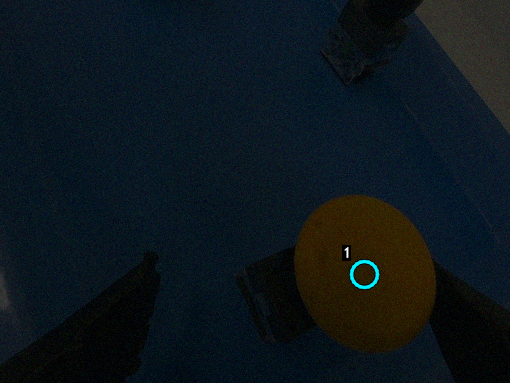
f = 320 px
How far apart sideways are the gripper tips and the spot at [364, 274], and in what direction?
Right by 1.6 cm.
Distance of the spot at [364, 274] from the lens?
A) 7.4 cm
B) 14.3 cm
A
